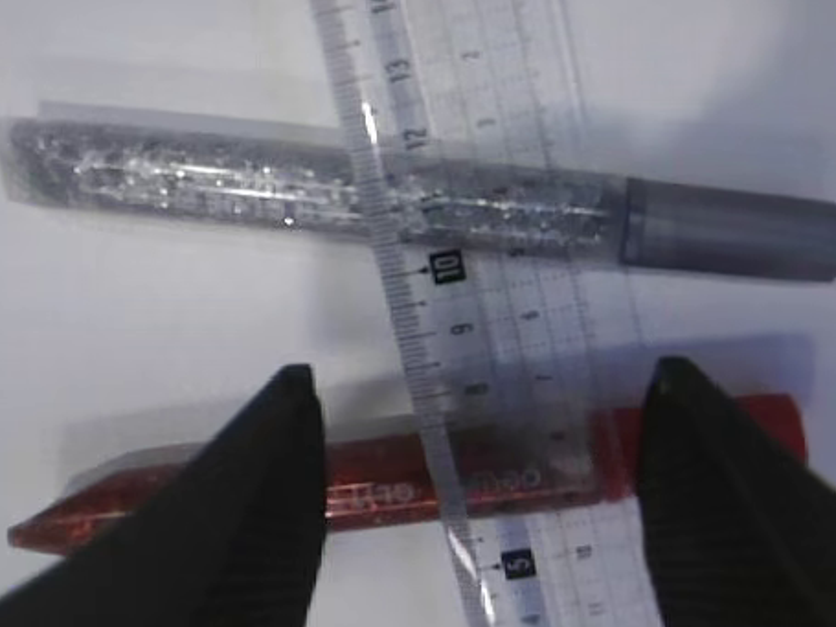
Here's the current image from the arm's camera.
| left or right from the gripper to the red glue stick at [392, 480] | left |
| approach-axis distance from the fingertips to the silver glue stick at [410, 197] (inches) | 1 |
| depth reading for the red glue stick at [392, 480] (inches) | 6 |
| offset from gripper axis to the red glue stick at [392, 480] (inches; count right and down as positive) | (-1, 1) |
